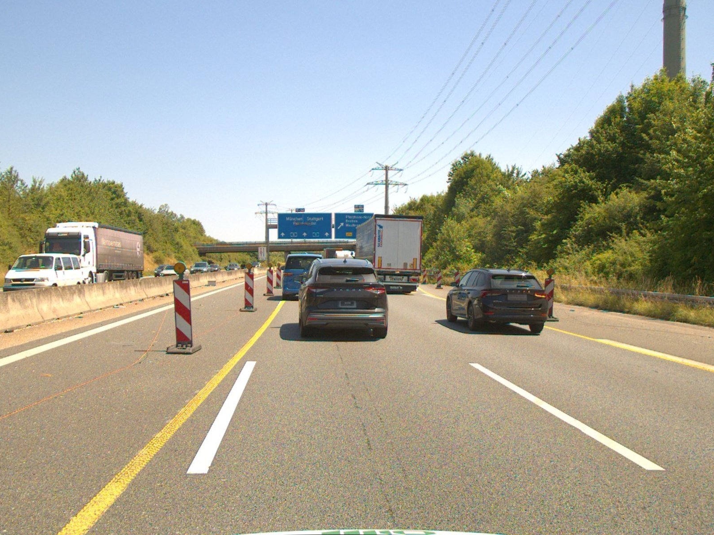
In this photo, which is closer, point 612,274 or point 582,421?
point 582,421

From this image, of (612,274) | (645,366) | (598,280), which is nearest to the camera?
(645,366)

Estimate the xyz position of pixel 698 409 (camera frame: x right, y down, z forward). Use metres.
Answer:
(3.76, 1.50, 8.04)

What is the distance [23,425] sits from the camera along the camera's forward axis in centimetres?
673

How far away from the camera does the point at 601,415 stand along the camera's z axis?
24.9 ft

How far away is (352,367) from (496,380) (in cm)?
217

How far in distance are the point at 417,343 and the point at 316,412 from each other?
22.8ft

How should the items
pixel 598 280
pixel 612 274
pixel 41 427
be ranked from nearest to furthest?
pixel 41 427 < pixel 612 274 < pixel 598 280

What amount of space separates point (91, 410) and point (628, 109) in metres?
47.0

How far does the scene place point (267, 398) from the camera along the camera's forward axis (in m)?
8.23

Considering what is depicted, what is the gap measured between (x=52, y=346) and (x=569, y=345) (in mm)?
9828

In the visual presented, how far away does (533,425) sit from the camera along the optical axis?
6.96 m

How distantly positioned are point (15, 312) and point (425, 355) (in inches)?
377

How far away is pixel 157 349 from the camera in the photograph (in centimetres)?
1256

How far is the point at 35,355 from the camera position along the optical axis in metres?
11.4

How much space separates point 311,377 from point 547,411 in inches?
135

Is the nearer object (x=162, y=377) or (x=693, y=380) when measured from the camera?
(x=162, y=377)

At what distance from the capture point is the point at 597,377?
1026cm

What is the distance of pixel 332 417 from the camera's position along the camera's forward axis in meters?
7.27

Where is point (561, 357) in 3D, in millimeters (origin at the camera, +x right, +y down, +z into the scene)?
(3444, 1451, 12219)

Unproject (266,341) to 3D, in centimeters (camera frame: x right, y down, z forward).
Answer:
(-177, 138, 1400)

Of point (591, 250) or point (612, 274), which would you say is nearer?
point (612, 274)

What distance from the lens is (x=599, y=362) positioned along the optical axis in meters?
11.9
